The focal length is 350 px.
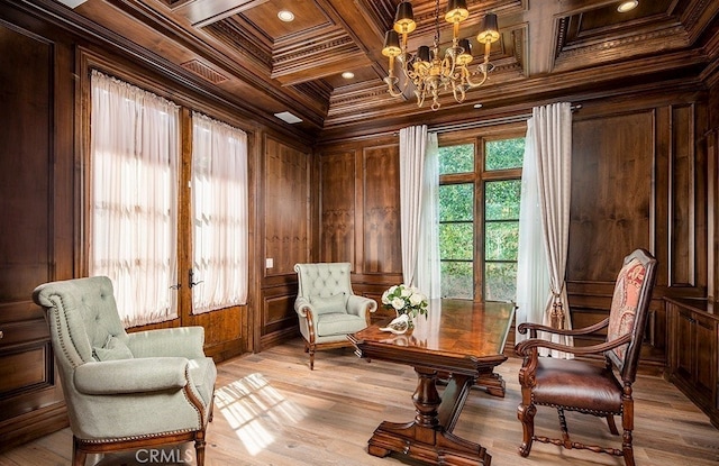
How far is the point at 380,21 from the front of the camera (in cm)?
288

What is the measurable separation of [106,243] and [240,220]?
1516mm

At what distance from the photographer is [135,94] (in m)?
3.08

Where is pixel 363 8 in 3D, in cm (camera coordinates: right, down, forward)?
(3, -169, 267)

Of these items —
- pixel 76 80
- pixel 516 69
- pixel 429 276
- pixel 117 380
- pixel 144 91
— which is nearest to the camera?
pixel 117 380

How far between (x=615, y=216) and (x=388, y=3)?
3.17 m

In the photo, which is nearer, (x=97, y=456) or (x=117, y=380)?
(x=117, y=380)

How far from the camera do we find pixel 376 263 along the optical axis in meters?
5.03

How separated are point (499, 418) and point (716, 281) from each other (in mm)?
2430

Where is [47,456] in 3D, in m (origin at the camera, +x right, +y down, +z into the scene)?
(-1.92, 1.38, 2.18)

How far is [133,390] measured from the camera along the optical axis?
179cm

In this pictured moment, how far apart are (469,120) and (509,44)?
1.13 m

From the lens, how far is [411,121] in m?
4.75

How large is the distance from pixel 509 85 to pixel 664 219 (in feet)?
6.90

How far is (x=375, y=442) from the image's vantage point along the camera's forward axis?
2227 millimetres

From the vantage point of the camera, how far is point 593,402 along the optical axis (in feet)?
6.61

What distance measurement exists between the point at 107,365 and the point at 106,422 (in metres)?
0.29

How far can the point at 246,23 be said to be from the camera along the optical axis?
309 centimetres

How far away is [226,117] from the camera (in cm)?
403

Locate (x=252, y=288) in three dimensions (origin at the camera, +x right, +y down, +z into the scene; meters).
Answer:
(-1.31, 0.67, 4.33)

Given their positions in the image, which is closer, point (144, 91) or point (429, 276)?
point (144, 91)

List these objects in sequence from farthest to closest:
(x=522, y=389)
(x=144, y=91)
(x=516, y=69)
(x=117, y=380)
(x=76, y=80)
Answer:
(x=516, y=69) → (x=144, y=91) → (x=76, y=80) → (x=522, y=389) → (x=117, y=380)
